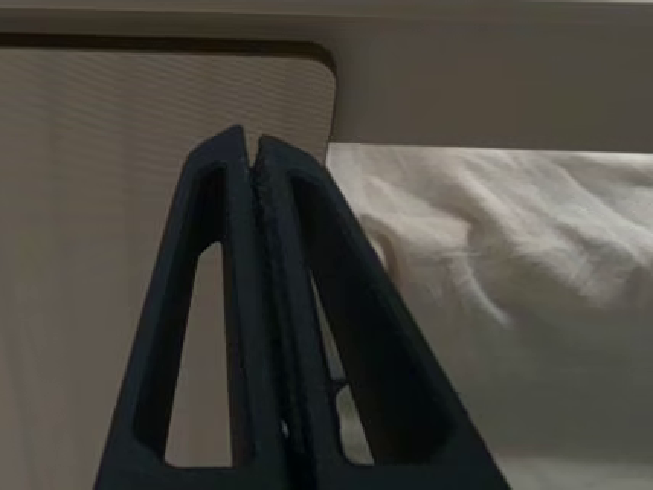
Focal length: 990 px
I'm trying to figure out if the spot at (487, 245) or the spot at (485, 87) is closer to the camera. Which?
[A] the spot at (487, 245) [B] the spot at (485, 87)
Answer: [B]
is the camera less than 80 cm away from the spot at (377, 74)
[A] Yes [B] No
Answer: [A]
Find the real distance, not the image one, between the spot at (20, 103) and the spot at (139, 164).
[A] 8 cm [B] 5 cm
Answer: [A]
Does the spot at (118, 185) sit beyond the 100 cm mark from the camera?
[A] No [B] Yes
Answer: [A]
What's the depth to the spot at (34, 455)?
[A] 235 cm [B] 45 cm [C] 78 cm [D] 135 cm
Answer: [C]
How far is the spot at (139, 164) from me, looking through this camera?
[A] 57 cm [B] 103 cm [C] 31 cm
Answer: [A]
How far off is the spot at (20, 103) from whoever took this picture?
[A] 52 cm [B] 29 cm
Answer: [A]
